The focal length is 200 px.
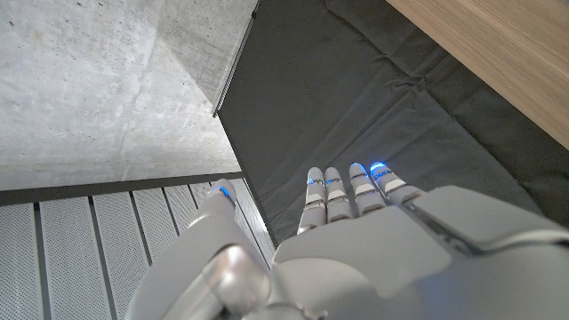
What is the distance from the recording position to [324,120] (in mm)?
725

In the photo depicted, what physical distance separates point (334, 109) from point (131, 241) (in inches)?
53.27

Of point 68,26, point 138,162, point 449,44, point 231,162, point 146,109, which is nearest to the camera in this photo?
point 449,44

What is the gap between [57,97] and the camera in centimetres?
81.2

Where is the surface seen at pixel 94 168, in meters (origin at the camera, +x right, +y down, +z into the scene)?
(-1.121, -0.008, 1.158)

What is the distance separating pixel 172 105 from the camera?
1.120 m

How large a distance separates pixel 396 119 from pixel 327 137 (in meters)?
0.228

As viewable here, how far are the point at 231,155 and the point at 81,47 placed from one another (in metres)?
1.144

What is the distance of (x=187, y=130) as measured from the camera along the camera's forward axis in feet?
4.303

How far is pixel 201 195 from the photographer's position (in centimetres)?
168.0

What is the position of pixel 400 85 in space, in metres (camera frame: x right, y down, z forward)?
(0.321, -0.216, 0.549)

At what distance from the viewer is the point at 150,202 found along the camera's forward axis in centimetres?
139.2

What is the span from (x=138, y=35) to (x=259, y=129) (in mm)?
593

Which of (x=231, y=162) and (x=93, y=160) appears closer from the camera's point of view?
(x=93, y=160)

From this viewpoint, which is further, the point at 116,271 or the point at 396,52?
the point at 116,271

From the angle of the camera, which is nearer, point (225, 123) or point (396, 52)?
point (396, 52)

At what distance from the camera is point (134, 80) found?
36.16 inches

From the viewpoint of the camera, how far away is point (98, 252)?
107.5 centimetres

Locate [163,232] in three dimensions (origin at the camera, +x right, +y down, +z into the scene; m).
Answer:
(-0.830, 0.390, 1.337)

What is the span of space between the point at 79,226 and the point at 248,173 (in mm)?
977

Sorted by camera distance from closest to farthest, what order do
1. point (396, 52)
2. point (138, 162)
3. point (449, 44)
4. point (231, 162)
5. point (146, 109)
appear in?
1. point (449, 44)
2. point (396, 52)
3. point (146, 109)
4. point (138, 162)
5. point (231, 162)

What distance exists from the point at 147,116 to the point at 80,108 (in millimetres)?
256

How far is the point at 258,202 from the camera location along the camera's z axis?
0.996 m
